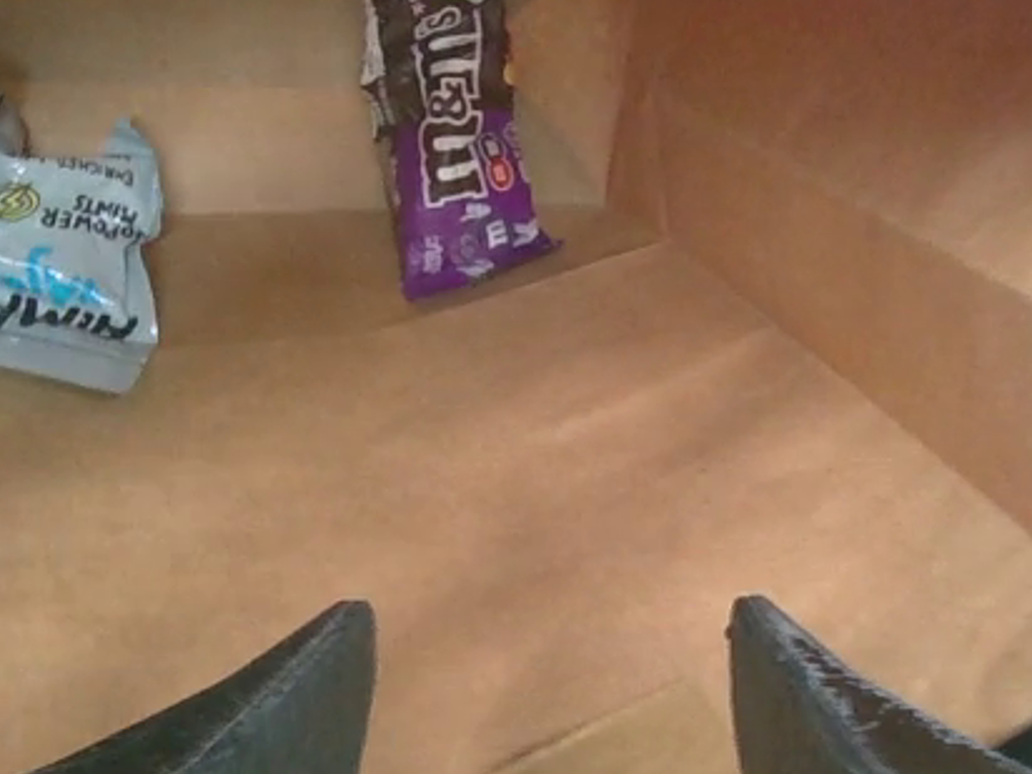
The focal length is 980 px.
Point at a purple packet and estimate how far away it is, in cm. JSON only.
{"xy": [437, 66], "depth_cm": 31.5}
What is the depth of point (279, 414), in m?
0.29
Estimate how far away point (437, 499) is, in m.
0.26
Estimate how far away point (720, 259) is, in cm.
30.9
